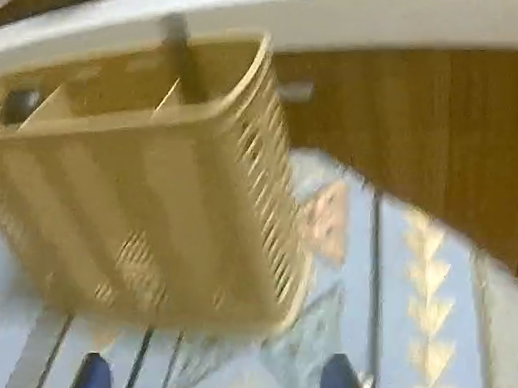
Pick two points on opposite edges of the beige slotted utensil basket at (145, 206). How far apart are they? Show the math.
Physical span ≈ 15.8 cm
Opposite edges: (94, 59), (137, 323)
Span in pixels = sqrt((137 - 94)^2 + (323 - 59)^2) = 267 px
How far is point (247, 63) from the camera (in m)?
0.235
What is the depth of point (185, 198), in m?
0.220
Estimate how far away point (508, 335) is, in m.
0.238
